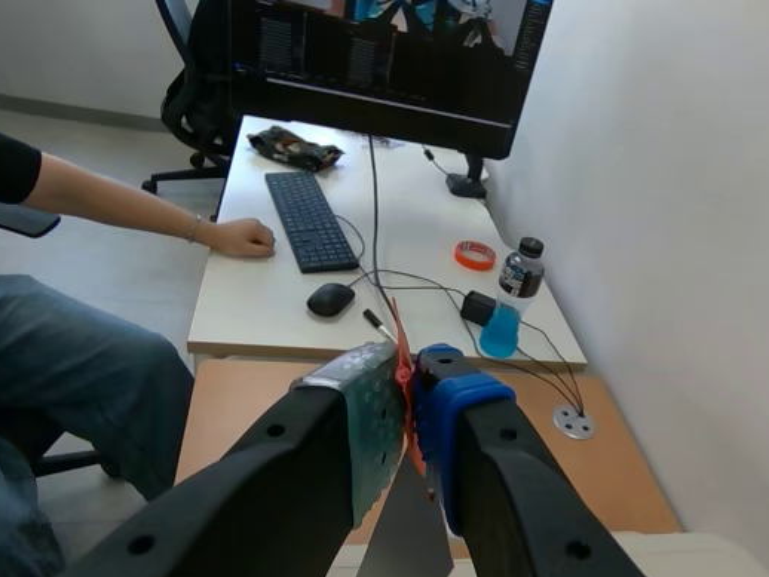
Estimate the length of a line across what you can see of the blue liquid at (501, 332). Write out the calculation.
True span ≈ 9.4 cm
Endpoints: (493, 357), (510, 308)
Span in the image = sqrt((510 - 493)^2 + (357 - 308)^2) = 52 px
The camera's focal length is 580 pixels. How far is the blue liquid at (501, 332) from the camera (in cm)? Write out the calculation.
Distance from the camera = focal length * true span / span in the image = 580 * 9.4 / 52 = 104.8 cm
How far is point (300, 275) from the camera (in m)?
1.099
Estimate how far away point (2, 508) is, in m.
0.861
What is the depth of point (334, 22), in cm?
111.1
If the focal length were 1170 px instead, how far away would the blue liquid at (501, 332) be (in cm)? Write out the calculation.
Distance from the camera = focal length * true span / span in the image = 1170 * 9.4 / 52 = 211.5 cm
